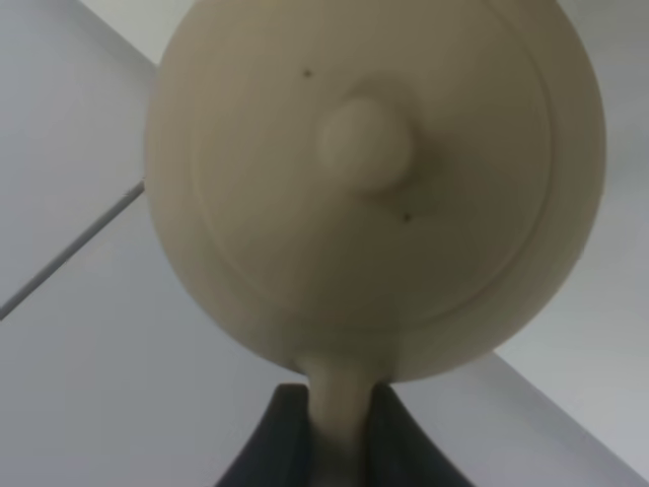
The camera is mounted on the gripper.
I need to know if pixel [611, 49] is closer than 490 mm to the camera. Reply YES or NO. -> YES
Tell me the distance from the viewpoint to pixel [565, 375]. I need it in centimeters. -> 30.8 cm
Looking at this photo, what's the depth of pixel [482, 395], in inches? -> 12.6 in
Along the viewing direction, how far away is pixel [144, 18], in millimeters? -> 262 mm
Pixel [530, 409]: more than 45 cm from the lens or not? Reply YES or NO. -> NO
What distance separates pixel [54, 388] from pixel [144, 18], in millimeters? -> 175 mm
